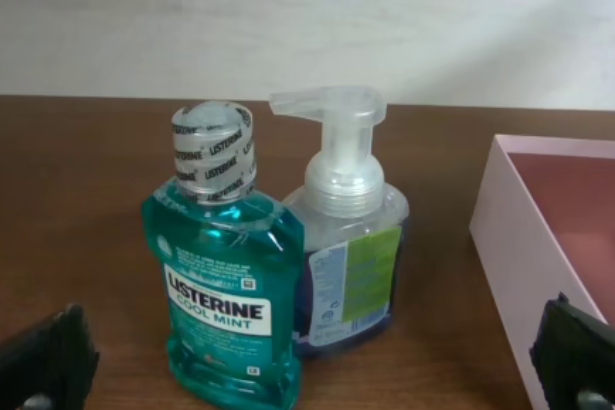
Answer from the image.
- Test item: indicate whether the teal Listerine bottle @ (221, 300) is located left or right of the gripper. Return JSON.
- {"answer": "left"}
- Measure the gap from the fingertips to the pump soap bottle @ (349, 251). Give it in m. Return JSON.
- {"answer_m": 0.144}
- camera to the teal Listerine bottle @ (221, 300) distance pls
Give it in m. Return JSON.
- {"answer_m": 0.202}
